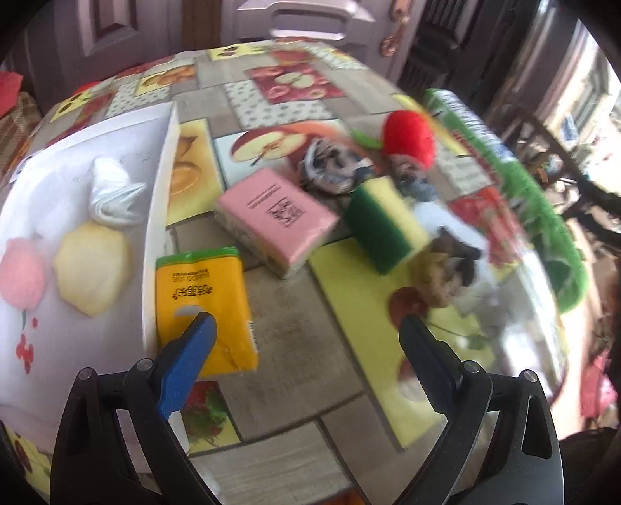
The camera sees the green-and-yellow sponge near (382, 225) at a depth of 0.15 m.
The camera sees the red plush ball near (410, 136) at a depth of 0.19 m.
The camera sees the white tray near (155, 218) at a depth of 0.13 m.
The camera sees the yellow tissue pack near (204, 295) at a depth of 0.12 m.
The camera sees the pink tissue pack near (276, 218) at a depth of 0.15 m.
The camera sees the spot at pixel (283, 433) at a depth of 0.11 m.
